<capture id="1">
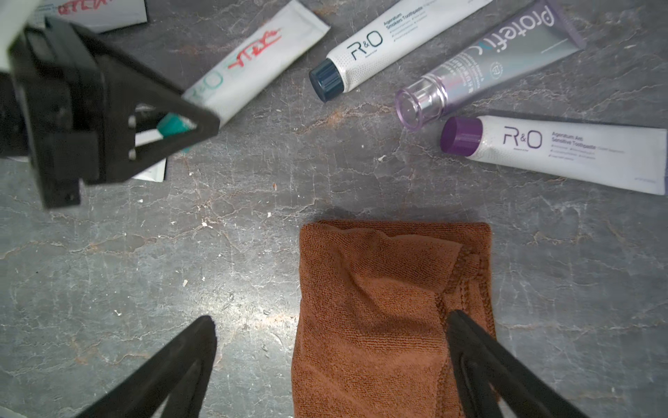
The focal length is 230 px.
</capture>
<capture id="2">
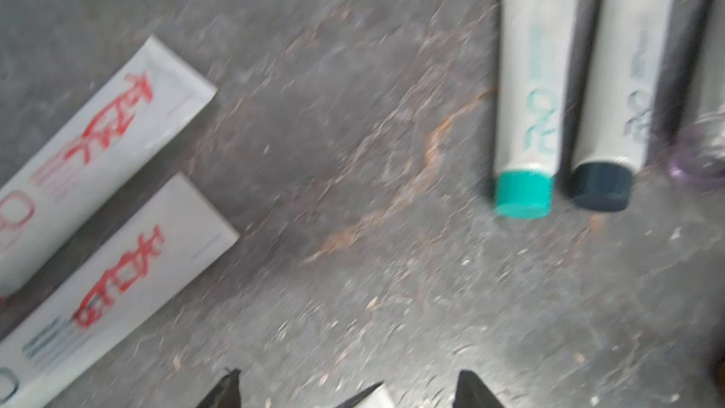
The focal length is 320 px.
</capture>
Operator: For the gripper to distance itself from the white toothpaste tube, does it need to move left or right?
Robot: Right.
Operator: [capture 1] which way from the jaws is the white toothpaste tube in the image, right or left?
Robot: Right.
